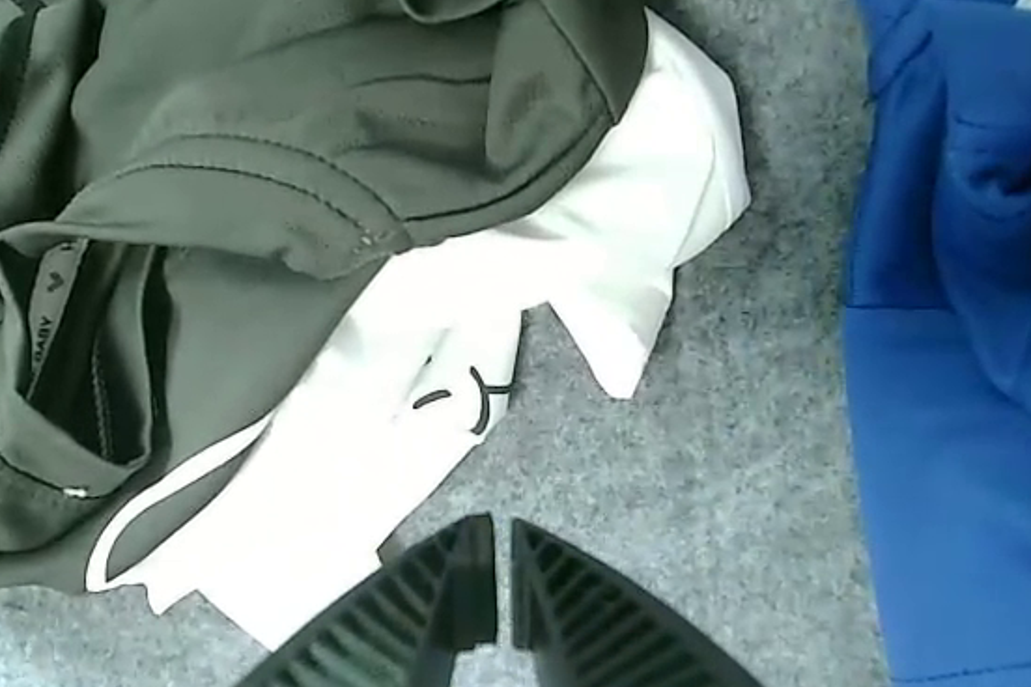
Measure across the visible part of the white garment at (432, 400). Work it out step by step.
Physical size ~ 18.1 cm
Edge pixels: (215, 603), (739, 114)
Size in pixels = sqrt((739 - 215)**2 + (603 - 114)**2) = 717 px
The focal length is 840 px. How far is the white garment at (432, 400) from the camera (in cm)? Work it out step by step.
Depth = focal length * physical size / size in pixels = 840 * 18.1 / 717 = 21.2 cm
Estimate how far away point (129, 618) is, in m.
0.262
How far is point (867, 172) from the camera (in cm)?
19.0
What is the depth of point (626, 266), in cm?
18.6
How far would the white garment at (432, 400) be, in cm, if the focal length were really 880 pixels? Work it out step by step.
Depth = focal length * physical size / size in pixels = 880 * 18.1 / 717 = 22.2 cm
